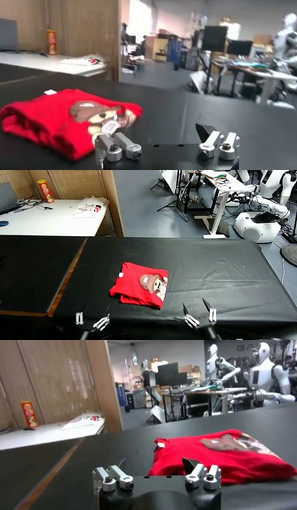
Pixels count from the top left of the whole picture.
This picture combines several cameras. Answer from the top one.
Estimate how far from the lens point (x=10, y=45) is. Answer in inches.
around 57.2 inches
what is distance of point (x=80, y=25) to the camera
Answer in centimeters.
around 162.9 centimeters
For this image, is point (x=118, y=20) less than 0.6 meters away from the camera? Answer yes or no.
no
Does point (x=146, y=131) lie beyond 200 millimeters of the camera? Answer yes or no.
yes
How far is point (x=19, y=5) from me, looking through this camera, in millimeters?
around 1643 millimeters
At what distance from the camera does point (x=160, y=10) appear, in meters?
around 5.998 meters
